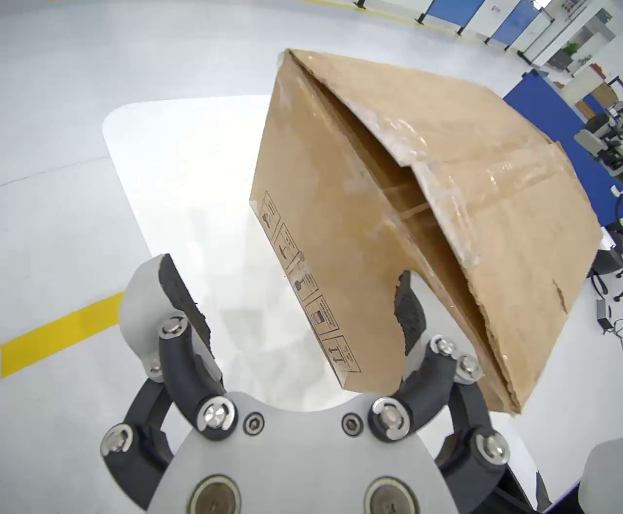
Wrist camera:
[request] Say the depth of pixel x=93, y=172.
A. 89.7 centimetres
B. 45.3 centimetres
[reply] A
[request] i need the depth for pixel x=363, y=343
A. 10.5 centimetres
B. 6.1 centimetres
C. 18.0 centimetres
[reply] C
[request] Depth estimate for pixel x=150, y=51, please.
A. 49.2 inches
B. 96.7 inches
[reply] A
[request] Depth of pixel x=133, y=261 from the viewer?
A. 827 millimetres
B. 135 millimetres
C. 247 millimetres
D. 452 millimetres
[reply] A
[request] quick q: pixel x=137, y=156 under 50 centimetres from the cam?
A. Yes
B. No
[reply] A
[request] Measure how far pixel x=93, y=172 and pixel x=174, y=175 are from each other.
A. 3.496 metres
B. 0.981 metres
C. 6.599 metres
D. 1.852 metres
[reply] B
